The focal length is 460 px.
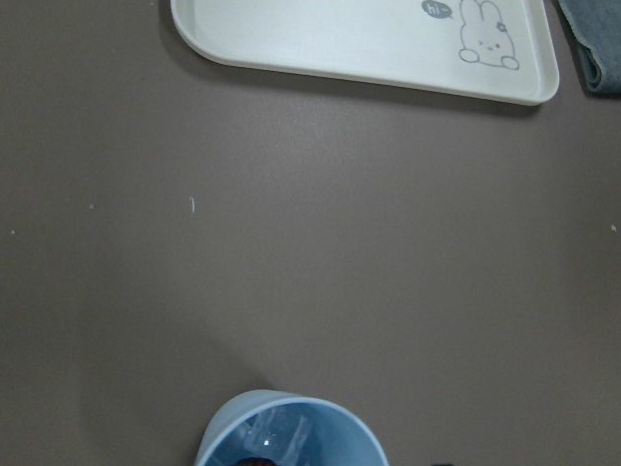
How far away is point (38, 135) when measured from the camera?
0.241m

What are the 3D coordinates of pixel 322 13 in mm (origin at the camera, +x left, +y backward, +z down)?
(-8, -325, -153)

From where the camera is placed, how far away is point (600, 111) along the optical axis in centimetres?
40.6

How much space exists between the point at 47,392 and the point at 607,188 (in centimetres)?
42.0

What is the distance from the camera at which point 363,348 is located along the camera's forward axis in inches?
10.75

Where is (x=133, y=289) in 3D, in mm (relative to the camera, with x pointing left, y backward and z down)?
(91, -238, 29)

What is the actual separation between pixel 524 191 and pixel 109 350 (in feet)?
0.990

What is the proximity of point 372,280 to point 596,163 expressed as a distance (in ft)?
0.787

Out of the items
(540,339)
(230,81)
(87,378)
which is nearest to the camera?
(87,378)

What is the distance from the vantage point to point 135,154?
256 mm

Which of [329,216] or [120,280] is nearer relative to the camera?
[120,280]

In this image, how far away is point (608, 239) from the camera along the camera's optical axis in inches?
14.50

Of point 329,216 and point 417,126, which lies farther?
point 417,126

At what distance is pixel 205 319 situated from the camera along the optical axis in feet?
0.809

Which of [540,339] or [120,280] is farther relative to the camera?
[540,339]

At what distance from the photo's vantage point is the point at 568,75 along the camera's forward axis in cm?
40.3

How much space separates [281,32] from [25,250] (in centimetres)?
20.4

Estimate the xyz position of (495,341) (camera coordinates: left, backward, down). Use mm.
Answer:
(-123, -306, 72)

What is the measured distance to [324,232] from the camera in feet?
0.931

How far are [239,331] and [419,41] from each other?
252mm

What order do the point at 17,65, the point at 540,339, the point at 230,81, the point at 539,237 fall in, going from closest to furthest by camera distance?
the point at 17,65 < the point at 230,81 < the point at 540,339 < the point at 539,237

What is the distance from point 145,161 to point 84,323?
92mm

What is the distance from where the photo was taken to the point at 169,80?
0.274m
